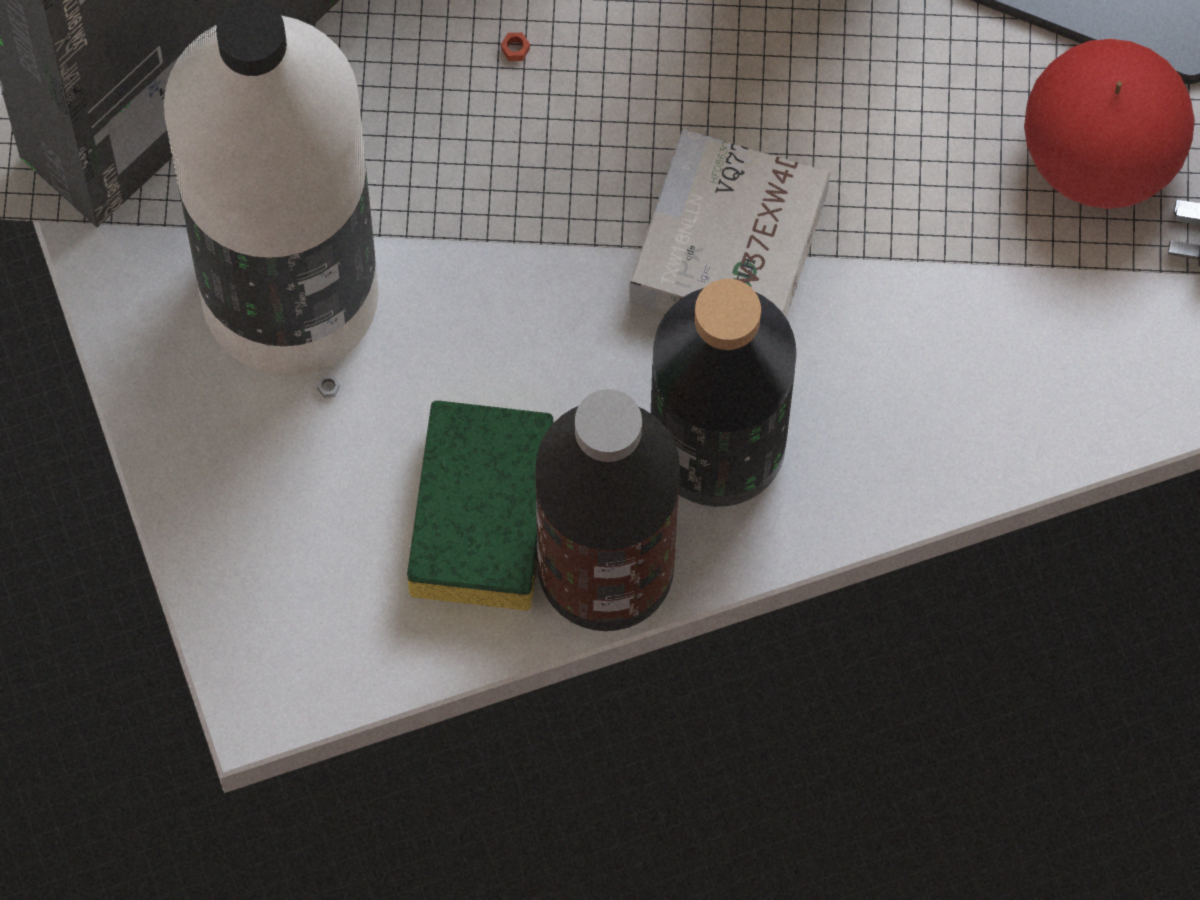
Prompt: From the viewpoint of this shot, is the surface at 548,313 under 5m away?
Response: yes

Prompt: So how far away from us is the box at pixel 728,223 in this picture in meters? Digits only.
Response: 2.42

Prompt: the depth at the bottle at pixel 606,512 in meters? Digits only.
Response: 2.24

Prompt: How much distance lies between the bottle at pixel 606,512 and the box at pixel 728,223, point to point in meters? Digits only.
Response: 0.24

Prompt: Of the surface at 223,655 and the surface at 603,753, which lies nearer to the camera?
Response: surface at 223,655

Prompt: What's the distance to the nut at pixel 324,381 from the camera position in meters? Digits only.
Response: 2.42

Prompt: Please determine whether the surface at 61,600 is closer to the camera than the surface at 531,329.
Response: no

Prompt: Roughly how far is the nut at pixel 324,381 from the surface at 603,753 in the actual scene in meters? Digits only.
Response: 0.78

